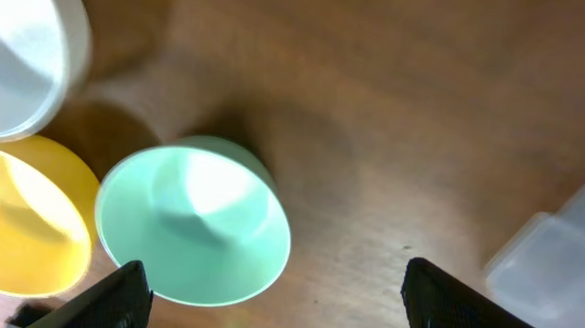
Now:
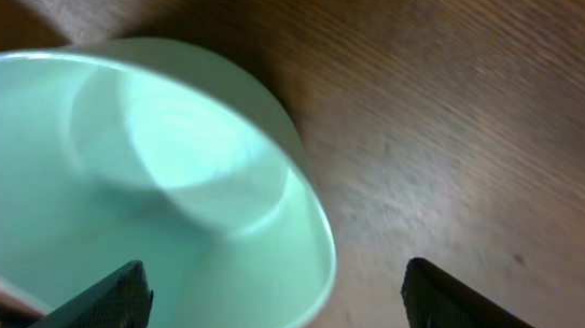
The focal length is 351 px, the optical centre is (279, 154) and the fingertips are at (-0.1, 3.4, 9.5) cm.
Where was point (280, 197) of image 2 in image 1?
[266, 216]
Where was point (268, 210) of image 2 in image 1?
[259, 225]
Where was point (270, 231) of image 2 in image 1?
[260, 238]
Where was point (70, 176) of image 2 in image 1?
[147, 210]
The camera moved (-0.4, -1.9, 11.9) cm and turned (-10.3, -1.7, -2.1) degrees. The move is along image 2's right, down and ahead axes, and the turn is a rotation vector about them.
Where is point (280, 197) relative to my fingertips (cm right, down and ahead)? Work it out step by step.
Same point in image 1: (266, 216)
Lens distortion: small
With the camera's turn undone = (266, 216) rotated by (10.3, 1.7, 2.1) degrees = (275, 152)
Shift in y = 152 − 197 = -45 px
Pixels from centre = 152 − 154 = -2 px
Depth = (focal length × move down − pixels from centre × move ahead) ÷ shift = (351 × (-1.9) − (-2) × 11.9) ÷ (-45) = (-666.9 − (-23.8)) ÷ (-45) = -643.1 ÷ (-45) = 14.3 cm
Right of the camera = (x − centre x) × depth ÷ focal length = (280 − 279) × 14.3 ÷ 351 = 0.0 cm
Down from the camera = (y − centre y) × depth ÷ focal length = (197 − 154) × 14.3 ÷ 351 = 1.8 cm
From the fingertips = (right, down, depth) − fingertips = (0.0, 1.8, 14.3) − (-0.1, 3.4, 9.5) = (0.1, -1.6, 4.8) cm
Is that point where the fingertips would close? no
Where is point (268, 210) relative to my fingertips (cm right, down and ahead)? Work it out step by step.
Same point in image 1: (259, 225)
Lens distortion: small
With the camera's turn undone = (259, 225) rotated by (10.3, 1.7, 2.1) degrees = (268, 160)
Shift in y = 160 − 210 = -50 px
Pixels from centre = 160 − 154 = 6 px
Depth = (focal length × move down − pixels from centre × move ahead) ÷ shift = (351 × (-1.9) − 6 × 11.9) ÷ (-50) = (-666.9 − 71.4) ÷ (-50) = -738.3 ÷ (-50) = 14.8 cm
Right of the camera = (x − centre x) × depth ÷ focal length = (268 − 279) × 14.8 ÷ 351 = -0.5 cm
Down from the camera = (y − centre y) × depth ÷ focal length = (210 − 154) × 14.8 ÷ 351 = 2.4 cm
From the fingertips = (right, down, depth) − fingertips = (-0.5, 2.4, 14.8) − (-0.1, 3.4, 9.5) = (-0.4, -1.0, 5.3) cm
Is that point where the fingertips would close? no
